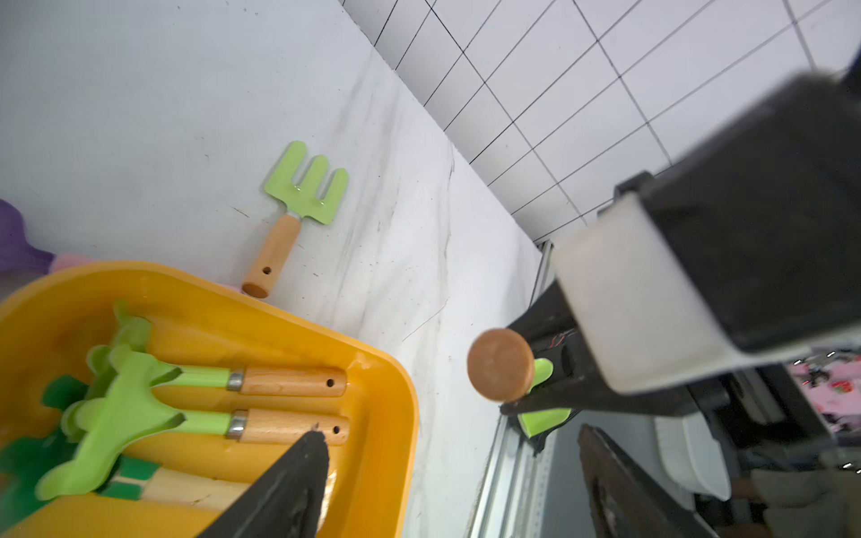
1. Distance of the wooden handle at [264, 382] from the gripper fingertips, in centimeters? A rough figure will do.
20 cm.
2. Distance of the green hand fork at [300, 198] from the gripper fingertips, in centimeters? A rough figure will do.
30 cm.
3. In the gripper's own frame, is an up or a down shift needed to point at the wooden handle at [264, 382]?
Down.
